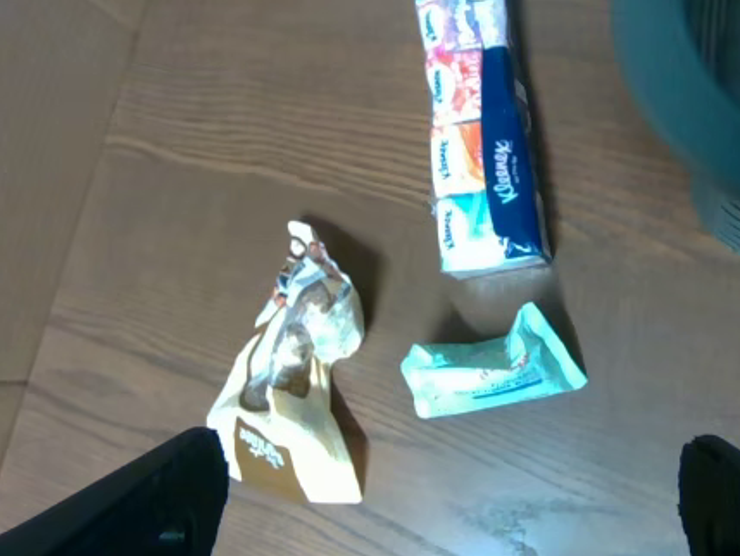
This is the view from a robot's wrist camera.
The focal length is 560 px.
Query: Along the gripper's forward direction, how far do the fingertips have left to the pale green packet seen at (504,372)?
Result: About 233 mm.
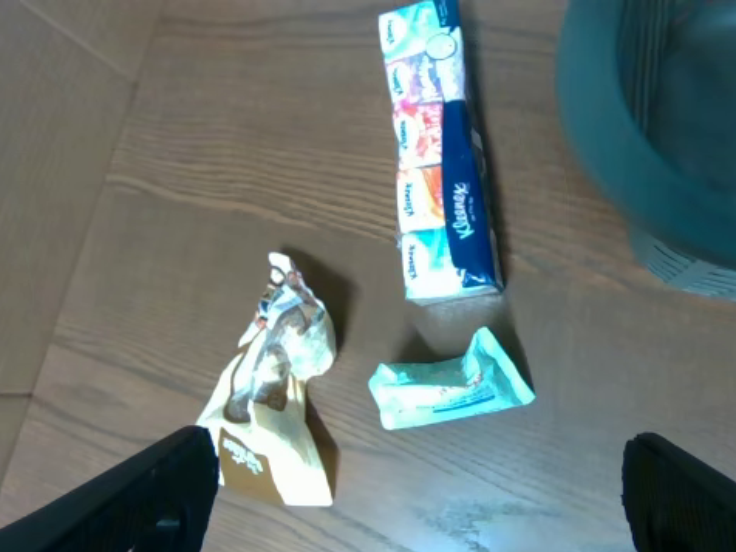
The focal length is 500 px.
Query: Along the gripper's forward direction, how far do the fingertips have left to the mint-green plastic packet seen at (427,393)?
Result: About 236 mm.
